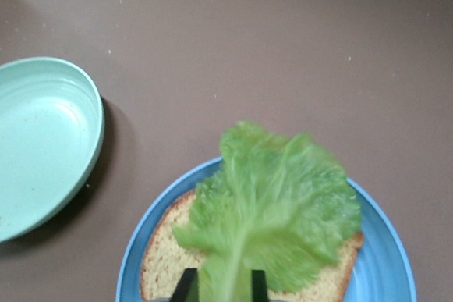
The blue plate at [383, 256], relative to the gripper: left side or right side? Tell me briefly.
Right, judging by the image.

How far past the fingertips, in the pointing direction, is the crinkled green lettuce leaf at [274, 201]? I need it in mm. Tell me briefly.
That'd be 37mm.

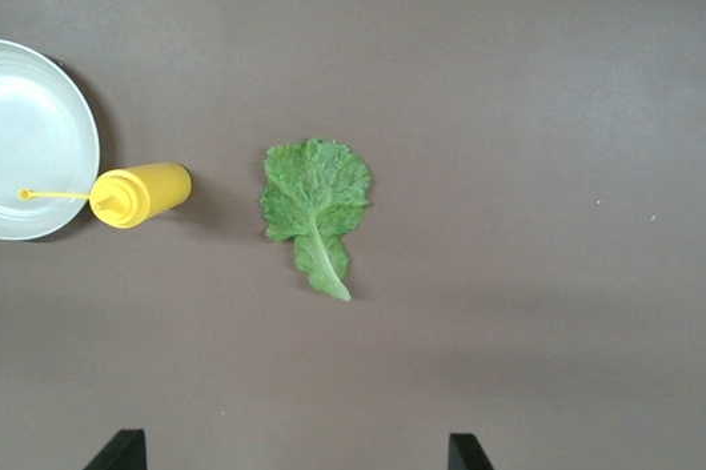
How far past the fingertips, in the pointing direction, is the lettuce at [317, 197]? I need it in mm. Tell me briefly.
That'd be 384mm.

